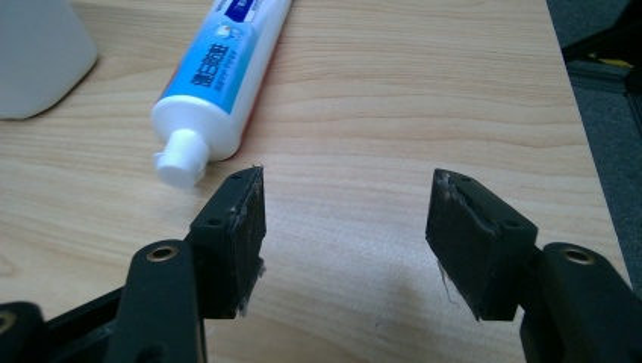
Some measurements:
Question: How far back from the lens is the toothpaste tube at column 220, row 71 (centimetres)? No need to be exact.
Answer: 14 cm

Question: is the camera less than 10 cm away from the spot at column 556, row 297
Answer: Yes

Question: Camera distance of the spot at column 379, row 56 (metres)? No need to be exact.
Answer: 0.19 m

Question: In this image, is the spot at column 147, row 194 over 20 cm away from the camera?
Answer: No

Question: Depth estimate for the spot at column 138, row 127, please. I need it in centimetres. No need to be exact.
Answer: 17 cm

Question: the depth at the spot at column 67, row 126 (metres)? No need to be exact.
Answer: 0.17 m

